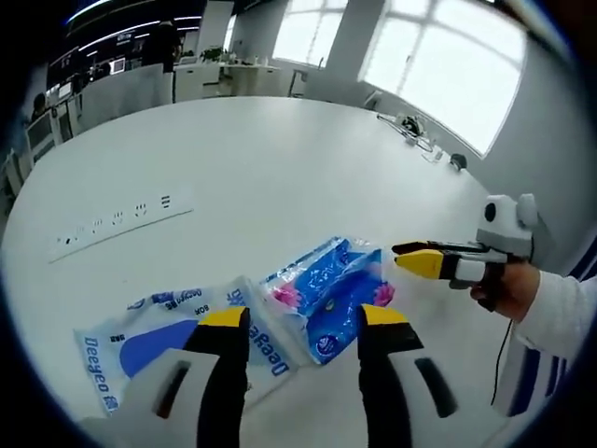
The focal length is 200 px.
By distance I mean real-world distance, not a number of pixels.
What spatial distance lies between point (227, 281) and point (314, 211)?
0.16 m

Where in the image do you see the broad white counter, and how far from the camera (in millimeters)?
(280,177), 328 millimeters

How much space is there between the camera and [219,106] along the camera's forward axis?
0.53m

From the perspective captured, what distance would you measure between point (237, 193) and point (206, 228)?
76 mm

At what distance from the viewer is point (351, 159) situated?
17.92 inches

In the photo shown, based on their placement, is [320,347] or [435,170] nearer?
[320,347]

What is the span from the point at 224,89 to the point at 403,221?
4.72 meters

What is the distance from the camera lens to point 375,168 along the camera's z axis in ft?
1.50

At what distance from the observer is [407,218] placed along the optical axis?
1.144ft

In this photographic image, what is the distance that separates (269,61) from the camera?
3.07 m

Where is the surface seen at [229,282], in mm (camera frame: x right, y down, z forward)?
(-76, 61, 184)

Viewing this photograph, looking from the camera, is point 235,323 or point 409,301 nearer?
point 235,323

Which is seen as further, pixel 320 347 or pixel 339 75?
pixel 339 75

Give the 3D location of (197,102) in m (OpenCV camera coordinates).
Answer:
(-0.393, -0.442, 0.548)

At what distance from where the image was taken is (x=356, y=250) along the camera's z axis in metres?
0.23

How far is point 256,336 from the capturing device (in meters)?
0.14

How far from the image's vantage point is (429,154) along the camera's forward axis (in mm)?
818

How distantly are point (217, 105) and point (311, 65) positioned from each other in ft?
9.16
